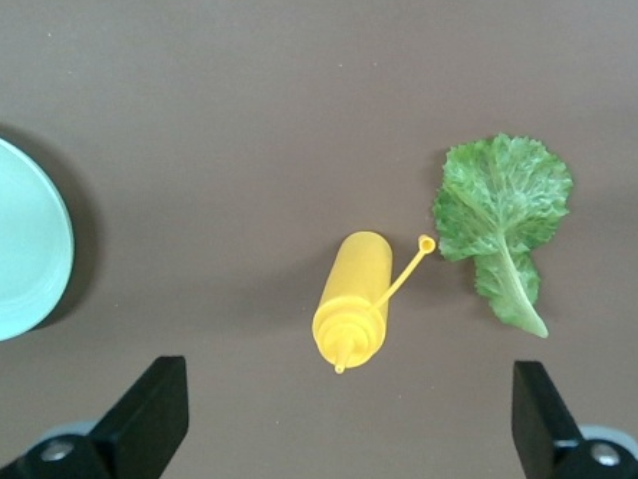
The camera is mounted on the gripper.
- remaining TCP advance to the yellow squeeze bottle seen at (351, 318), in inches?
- About 6.9in.
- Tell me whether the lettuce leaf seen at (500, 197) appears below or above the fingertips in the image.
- In the image, the lettuce leaf seen at (500, 197) is above the fingertips.
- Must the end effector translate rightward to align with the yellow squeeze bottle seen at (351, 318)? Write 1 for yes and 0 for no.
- 0
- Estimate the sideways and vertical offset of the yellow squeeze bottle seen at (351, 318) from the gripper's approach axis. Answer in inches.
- It's 0.5in to the left and 2.1in down in the gripper's frame.
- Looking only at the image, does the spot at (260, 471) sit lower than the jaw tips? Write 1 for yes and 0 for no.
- 1.
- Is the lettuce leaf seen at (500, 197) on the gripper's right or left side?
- It's right for the lettuce leaf seen at (500, 197).
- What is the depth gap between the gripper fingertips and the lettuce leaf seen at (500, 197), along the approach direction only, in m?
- I'd say 0.296m.
